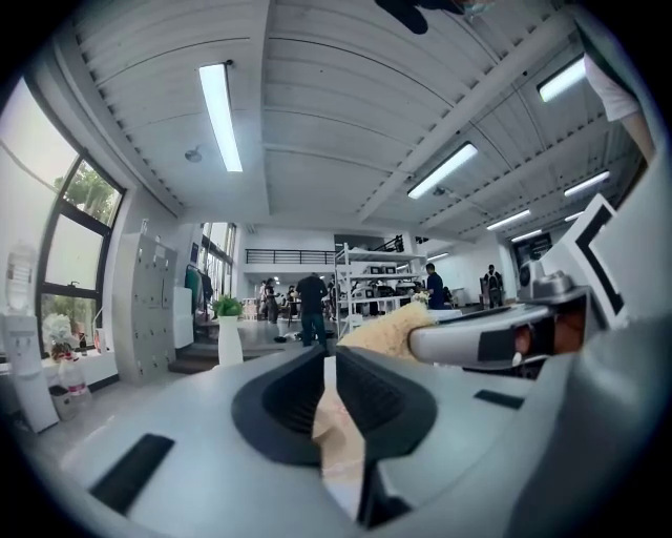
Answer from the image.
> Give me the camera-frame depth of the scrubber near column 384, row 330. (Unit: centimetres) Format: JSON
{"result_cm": 13.0}
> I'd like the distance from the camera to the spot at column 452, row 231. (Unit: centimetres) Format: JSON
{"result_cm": 427.6}
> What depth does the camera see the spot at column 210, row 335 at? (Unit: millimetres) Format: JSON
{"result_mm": 2555}
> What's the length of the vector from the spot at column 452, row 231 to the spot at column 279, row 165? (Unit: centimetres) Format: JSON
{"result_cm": 511.4}
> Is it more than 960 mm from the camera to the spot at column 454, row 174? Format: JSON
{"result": true}
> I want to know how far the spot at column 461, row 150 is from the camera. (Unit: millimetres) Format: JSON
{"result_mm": 1213}
